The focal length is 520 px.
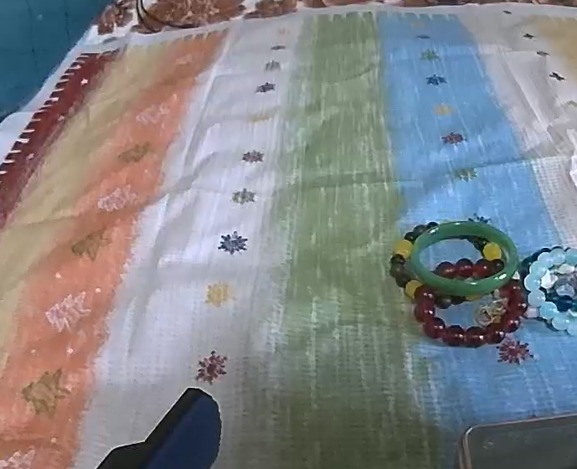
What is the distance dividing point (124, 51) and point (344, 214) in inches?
21.20

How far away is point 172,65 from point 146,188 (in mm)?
274

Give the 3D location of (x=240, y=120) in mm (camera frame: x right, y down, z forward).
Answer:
(-53, -117, 528)

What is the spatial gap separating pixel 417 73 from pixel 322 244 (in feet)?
0.916

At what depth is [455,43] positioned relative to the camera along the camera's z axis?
597 millimetres

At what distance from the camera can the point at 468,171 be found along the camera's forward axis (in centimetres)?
41.3

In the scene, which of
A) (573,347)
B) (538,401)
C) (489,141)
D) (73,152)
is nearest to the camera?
(538,401)

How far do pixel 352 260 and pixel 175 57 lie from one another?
0.471 meters

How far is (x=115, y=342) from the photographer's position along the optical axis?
1.119ft

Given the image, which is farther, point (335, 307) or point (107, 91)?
point (107, 91)

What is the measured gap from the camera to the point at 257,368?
1.001 feet

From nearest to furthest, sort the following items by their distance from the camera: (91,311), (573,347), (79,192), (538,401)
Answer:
1. (538,401)
2. (573,347)
3. (91,311)
4. (79,192)

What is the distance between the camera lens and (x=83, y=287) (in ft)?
1.269

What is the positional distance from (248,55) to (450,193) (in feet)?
1.211

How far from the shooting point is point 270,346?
0.317 meters

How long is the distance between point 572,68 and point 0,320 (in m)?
0.650

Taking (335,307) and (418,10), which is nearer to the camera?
(335,307)

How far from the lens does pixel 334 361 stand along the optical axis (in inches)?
11.90

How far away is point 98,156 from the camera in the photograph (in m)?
0.532

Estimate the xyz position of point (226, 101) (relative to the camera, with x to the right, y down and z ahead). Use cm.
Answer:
(-7.4, -14.6, 56.3)

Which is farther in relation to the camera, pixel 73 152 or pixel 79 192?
pixel 73 152

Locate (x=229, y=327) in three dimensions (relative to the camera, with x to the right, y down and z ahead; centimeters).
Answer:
(-4.0, 6.0, 33.3)

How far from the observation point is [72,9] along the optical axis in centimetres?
79.5
